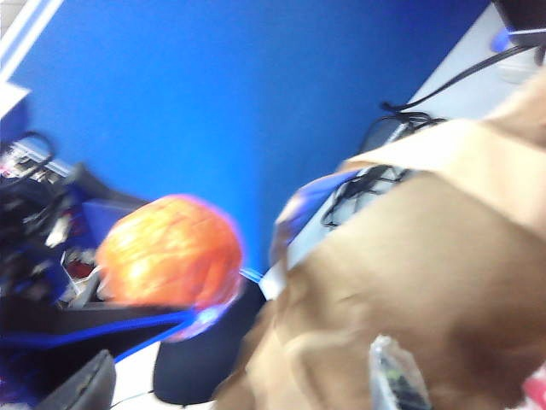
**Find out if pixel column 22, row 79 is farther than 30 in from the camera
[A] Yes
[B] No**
B

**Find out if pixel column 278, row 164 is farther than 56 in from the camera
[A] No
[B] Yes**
A

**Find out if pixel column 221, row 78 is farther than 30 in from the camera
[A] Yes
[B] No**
B

